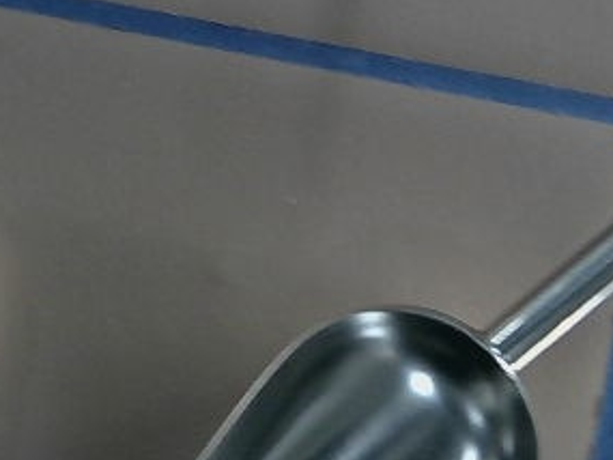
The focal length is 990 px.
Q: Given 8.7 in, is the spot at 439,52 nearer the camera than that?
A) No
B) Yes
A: A
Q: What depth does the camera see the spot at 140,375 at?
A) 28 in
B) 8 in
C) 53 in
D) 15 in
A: D
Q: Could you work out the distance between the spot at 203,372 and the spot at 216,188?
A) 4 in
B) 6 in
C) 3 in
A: C
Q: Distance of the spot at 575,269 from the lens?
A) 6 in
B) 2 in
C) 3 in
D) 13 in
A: D
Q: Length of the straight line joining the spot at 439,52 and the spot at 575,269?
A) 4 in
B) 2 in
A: A
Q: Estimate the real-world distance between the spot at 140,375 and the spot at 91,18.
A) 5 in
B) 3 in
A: A
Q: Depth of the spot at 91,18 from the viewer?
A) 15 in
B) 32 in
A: A
